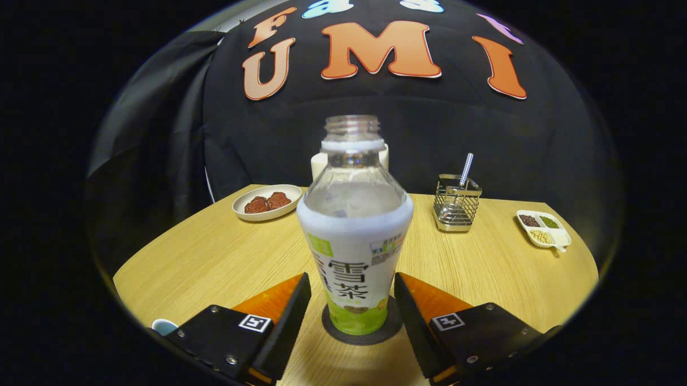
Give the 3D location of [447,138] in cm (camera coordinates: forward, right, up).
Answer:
(40.3, 26.4, 16.6)

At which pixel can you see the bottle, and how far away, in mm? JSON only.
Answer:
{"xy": [355, 229], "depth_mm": 70}

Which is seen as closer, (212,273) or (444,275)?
(444,275)

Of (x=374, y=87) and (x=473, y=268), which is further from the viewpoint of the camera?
(x=374, y=87)

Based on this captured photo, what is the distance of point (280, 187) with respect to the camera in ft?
1.687

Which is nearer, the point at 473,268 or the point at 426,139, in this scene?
the point at 473,268

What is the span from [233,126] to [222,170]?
0.252m

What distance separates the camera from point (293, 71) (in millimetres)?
474

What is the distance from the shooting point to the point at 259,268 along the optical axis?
24.0 centimetres

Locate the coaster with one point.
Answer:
[389, 330]

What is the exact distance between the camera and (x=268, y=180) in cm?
69.5

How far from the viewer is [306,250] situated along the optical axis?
10.72 inches

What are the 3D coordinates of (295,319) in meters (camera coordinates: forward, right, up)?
(0.085, -0.031, -0.087)

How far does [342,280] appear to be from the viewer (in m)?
0.087

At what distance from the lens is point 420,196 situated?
1.309ft

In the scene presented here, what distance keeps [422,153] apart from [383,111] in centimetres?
16.2

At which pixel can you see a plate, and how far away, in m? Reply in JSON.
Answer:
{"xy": [266, 202], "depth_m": 0.437}

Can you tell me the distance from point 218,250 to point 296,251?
0.173 meters

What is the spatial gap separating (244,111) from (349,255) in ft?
2.590

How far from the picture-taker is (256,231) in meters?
0.335
